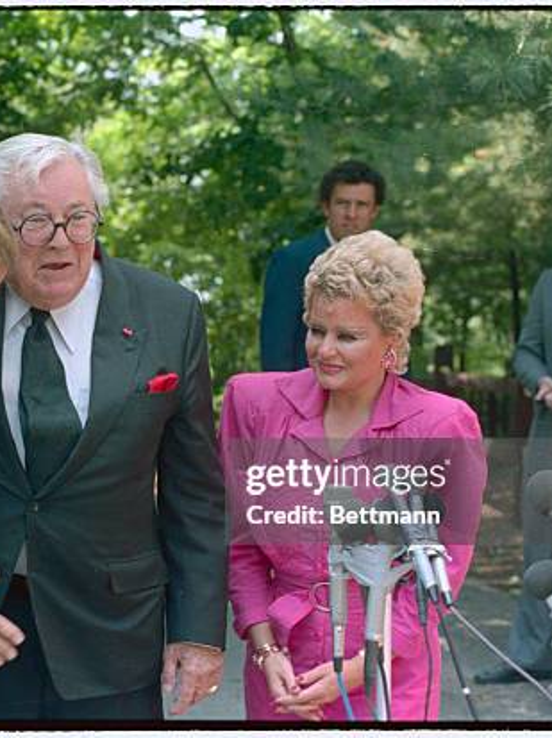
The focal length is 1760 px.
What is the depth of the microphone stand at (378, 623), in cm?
291.0
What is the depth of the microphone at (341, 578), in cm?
293.9
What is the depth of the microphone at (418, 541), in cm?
275.4
